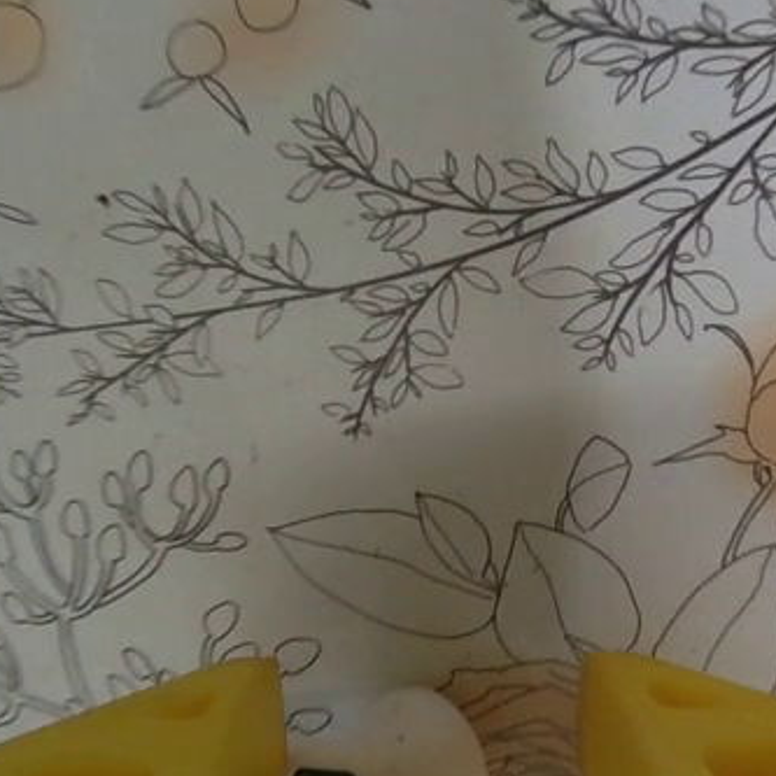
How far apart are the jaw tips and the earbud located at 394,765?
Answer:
about 0.6 inches
